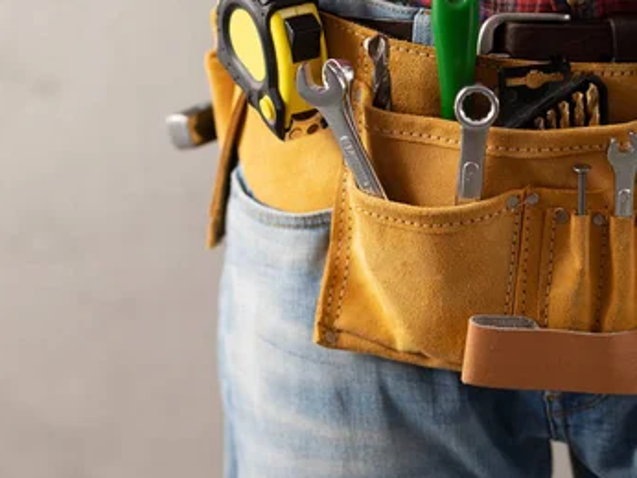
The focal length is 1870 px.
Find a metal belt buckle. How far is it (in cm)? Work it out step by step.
Pixel: (510, 17)
Edges: (479, 39), (569, 15)
Size in the image = sqrt((569 - 479)**2 + (39 - 15)**2) = 93 px
Physical size ~ 4.7 cm
Distance = focal length * physical size / size in the image = 1870 * 4.7 / 93 = 94.5 cm
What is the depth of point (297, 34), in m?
0.960
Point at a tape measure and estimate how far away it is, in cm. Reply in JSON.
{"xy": [271, 43], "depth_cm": 96.6}
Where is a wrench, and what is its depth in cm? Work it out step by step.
Pixel: (341, 118)
Edges: (306, 65), (380, 197)
Size in the image = sqrt((380 - 306)**2 + (197 - 65)**2) = 151 px
Physical size ~ 7.7 cm
Distance = focal length * physical size / size in the image = 1870 * 7.7 / 151 = 95.4 cm
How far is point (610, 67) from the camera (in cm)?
93.6
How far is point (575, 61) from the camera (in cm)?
94.2
